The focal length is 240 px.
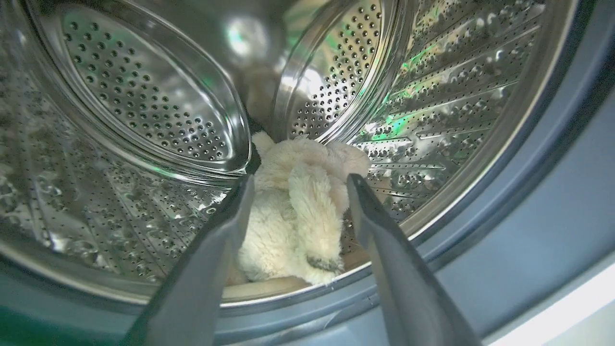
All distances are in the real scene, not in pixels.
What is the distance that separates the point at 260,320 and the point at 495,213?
0.669 ft

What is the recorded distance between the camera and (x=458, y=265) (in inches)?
7.41

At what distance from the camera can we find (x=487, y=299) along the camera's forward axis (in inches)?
6.44

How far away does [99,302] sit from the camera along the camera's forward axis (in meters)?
0.12

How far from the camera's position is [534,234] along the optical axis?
6.28 inches

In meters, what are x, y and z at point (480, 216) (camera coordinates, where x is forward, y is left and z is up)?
(0.191, -0.145, -0.040)

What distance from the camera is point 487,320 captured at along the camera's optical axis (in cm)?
15.7

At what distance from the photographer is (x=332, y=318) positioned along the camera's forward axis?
0.19 metres

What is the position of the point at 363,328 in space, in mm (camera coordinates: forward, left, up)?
(184, -47, -127)

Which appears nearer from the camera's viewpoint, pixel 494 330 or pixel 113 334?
pixel 113 334

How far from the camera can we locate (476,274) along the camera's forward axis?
17.7cm

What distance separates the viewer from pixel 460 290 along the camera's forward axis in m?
0.18

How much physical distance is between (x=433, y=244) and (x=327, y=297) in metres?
0.10

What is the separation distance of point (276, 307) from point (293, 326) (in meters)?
0.02

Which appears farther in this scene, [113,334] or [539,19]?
[539,19]

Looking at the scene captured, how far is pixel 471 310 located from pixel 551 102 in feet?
0.53

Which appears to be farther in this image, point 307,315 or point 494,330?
point 307,315

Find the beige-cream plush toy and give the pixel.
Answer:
(298, 211)
